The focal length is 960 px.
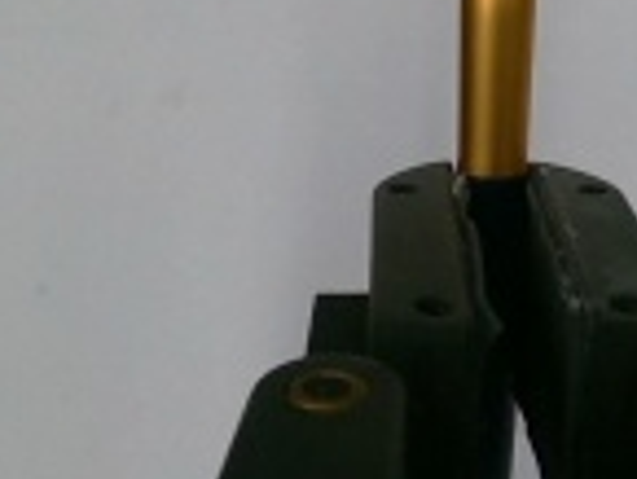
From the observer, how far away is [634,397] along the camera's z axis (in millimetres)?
76

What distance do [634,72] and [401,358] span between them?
158mm

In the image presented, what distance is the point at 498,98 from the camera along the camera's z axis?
8.8 centimetres

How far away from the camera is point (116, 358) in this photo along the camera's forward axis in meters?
0.253

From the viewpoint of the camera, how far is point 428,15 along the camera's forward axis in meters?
0.238

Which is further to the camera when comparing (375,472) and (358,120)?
(358,120)

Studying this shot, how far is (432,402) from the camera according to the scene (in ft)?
0.248

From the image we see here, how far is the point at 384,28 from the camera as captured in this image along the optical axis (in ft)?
0.796

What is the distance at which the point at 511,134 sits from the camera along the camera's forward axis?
0.293 ft

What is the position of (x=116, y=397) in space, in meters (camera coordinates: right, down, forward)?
(-0.050, 0.040, 0.249)

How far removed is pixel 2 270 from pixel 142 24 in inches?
3.12

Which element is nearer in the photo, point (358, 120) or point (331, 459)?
point (331, 459)

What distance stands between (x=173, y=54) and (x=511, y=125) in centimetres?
19.4

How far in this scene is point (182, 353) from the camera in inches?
9.63

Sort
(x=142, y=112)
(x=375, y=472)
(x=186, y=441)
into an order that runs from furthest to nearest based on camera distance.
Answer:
(x=142, y=112), (x=186, y=441), (x=375, y=472)

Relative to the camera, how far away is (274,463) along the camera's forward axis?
0.208 ft

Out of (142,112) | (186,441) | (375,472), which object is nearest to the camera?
(375,472)

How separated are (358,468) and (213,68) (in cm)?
21.2

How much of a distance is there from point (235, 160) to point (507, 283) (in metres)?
0.164

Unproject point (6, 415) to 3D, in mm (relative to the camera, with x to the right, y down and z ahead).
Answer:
(-82, 47, 263)

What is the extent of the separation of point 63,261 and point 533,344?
199mm

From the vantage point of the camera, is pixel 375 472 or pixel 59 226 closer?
pixel 375 472

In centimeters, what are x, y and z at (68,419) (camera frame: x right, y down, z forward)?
(-6.4, 4.7, 25.5)
